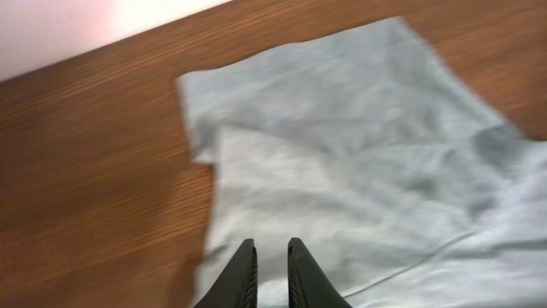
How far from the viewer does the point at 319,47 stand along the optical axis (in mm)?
193

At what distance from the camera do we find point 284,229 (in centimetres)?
17.1

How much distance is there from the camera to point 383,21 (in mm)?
194

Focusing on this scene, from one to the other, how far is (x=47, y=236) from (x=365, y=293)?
0.20 meters

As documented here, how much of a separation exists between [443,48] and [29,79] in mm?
297

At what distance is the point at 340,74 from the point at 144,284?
184 mm

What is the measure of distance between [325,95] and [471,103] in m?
0.09

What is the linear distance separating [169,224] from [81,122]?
0.10 meters

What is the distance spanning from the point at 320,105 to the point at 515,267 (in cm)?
14.8

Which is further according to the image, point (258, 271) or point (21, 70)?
point (21, 70)

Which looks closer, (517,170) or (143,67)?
(517,170)

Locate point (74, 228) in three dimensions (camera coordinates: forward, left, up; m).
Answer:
(0.179, 0.129, -0.048)

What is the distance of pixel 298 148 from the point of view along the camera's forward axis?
0.592ft

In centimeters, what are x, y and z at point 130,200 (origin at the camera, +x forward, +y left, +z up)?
(18.0, 9.3, -3.0)

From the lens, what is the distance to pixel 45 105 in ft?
0.65

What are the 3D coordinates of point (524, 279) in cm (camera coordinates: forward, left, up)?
(15.6, -14.3, -7.2)

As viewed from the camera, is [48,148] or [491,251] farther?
[48,148]

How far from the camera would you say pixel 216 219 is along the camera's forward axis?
175 mm

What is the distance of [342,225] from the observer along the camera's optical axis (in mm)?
169

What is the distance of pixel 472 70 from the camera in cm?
18.3

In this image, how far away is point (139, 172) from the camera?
18.4 cm
